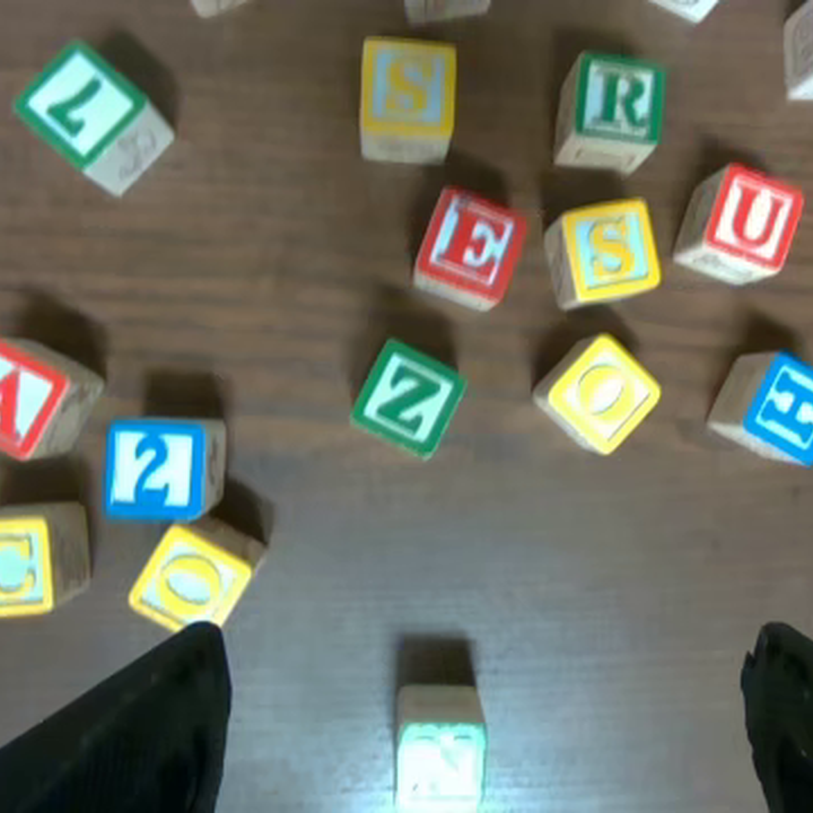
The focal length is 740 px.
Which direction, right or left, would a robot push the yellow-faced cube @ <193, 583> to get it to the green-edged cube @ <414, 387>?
right
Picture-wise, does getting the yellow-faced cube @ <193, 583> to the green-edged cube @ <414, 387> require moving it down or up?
up
